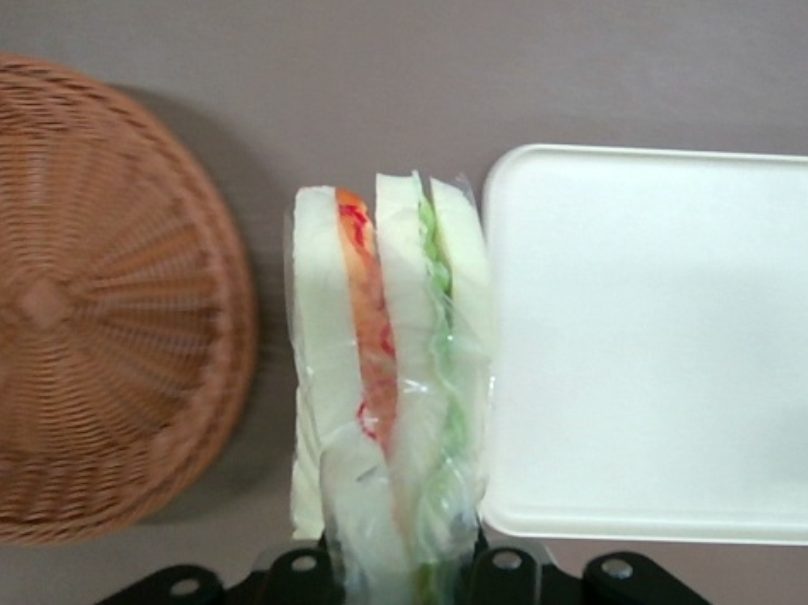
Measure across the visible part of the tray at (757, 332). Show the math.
Real span ≈ 26.8 cm
Edges: (747, 542), (759, 157)
Span in pixels = √((759 - 747)² + (542 - 157)²) = 385 px
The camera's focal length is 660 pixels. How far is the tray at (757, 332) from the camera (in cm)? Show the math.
Distance = focal length · real span / span in pixels = 660 · 26.8 / 385 = 45.9 cm
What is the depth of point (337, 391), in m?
0.132
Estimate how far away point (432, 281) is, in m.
0.145
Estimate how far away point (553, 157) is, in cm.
42.1
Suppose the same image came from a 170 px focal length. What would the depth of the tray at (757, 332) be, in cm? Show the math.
Distance = focal length · real span / span in pixels = 170 · 26.8 / 385 = 11.8 cm
